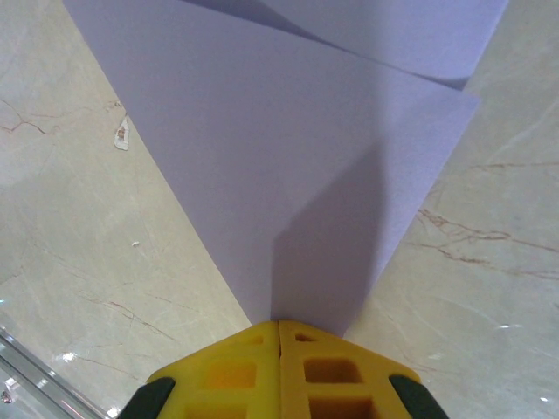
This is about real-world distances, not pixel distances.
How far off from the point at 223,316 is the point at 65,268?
8.1 centimetres

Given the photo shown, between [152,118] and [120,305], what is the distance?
0.264 ft

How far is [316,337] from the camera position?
7.9 centimetres

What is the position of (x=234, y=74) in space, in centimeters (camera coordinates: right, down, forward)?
(-0.8, -2.7, 6.7)

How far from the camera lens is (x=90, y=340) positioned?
15.7cm

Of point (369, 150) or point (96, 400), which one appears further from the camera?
point (96, 400)

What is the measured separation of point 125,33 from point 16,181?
0.091 meters

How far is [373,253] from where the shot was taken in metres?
0.069

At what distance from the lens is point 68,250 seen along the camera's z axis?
133 mm

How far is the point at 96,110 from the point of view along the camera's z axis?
0.094 metres

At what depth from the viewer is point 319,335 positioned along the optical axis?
0.262ft

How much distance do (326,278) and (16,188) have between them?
0.130m

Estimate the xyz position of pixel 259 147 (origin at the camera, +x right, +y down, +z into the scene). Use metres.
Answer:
(-0.003, -0.013, 0.070)

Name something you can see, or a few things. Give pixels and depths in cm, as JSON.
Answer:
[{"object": "paper", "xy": [288, 148], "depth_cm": 6.7}]

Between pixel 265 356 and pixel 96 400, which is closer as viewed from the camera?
pixel 265 356

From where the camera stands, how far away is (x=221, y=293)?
0.325ft

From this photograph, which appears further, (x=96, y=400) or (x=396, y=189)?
(x=96, y=400)

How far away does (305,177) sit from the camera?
68 mm
